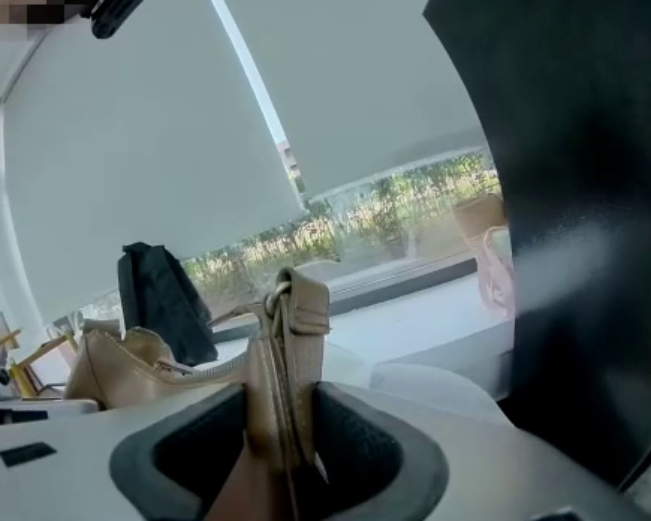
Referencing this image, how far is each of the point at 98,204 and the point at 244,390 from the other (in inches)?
41.05

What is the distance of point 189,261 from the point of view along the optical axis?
0.686 m

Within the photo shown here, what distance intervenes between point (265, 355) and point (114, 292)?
104.6 cm

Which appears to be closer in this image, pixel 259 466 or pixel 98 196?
pixel 259 466

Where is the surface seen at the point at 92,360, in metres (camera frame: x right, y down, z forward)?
(-0.184, 0.081, 0.112)

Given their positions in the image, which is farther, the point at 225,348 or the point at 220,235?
the point at 225,348

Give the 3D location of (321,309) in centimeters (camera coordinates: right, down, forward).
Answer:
(-0.2, 2.3, 10.7)

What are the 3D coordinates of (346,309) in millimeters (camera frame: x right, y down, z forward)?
(75, 169, 783)

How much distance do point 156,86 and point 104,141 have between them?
0.310 m

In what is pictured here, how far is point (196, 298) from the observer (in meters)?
0.648

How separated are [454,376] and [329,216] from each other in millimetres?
741

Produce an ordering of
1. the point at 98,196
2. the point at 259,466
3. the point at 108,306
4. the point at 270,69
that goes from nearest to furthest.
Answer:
the point at 259,466 < the point at 270,69 < the point at 98,196 < the point at 108,306

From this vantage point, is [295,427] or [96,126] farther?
[96,126]

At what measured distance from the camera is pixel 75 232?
2.055 feet

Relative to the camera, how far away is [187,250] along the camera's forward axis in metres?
0.666

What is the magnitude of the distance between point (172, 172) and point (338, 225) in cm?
67.0

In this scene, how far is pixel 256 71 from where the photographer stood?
0.544 meters

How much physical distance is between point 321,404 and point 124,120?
104.1 centimetres

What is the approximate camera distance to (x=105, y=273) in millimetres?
668

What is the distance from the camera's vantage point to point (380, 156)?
59.9cm

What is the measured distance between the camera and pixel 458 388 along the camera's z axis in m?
0.321

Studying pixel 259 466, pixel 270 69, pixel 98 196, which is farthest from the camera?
pixel 98 196

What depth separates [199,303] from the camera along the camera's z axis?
0.653 m
